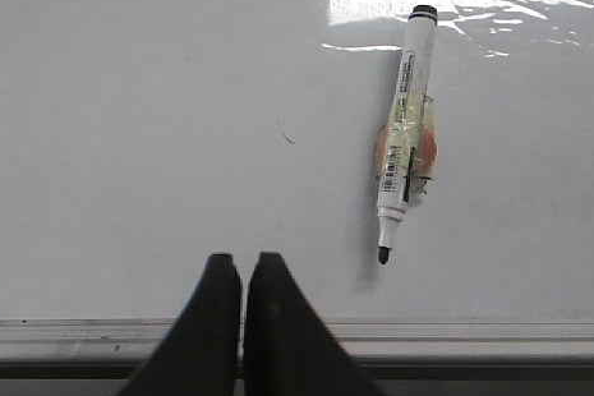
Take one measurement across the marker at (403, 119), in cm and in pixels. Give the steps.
Actual span ≈ 13.2 cm
Opposite edges: (378, 251), (425, 6)
Span in the image = √((425 − 378)² + (251 − 6)²) = 249 px
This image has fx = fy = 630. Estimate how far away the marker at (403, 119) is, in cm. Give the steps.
Depth = focal length × actual span ÷ span in the image = 630 × 13.2 ÷ 249 = 33.4 cm
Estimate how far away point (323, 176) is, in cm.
34.0
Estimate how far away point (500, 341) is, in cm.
30.9
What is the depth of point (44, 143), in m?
0.356
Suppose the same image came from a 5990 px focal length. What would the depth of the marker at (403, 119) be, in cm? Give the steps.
Depth = focal length × actual span ÷ span in the image = 5990 × 13.2 ÷ 249 = 317.5 cm
